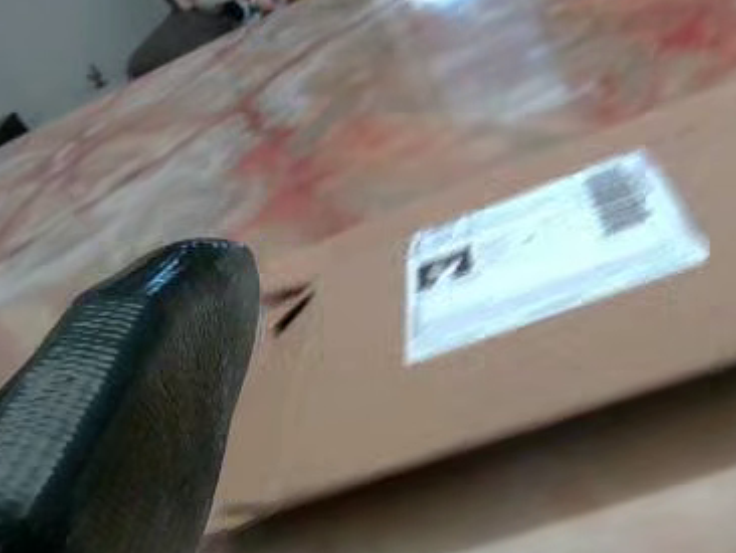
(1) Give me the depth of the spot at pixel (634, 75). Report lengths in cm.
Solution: 39 centimeters
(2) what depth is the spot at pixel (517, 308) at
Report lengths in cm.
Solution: 27 centimeters
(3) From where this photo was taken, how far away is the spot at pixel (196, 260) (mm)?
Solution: 92 millimeters
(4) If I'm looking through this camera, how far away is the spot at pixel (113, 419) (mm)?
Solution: 67 millimeters
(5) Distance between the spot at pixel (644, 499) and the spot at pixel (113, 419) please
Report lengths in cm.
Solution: 17 centimeters
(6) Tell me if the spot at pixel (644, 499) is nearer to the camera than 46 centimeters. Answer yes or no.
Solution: yes
